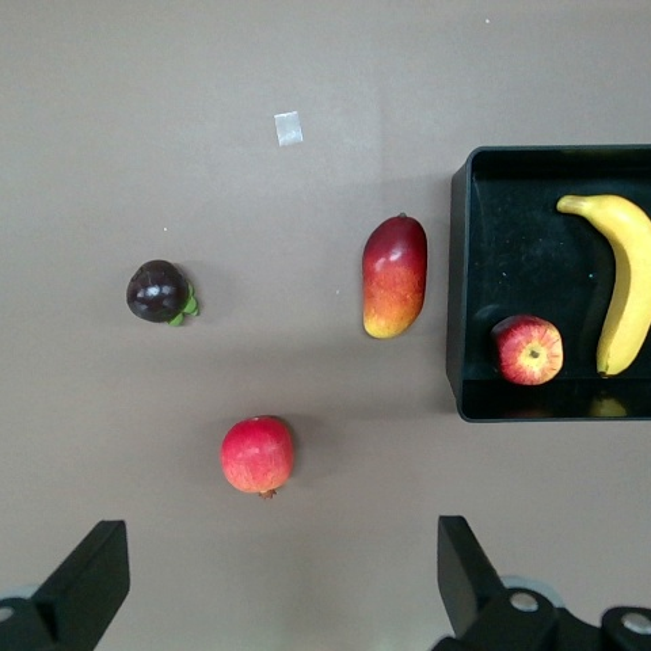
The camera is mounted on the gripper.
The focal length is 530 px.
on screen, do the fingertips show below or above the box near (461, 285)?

below

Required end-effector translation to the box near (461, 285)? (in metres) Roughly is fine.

right 0.13 meters, up 0.08 meters, forward 0.30 meters

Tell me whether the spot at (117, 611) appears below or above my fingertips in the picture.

below

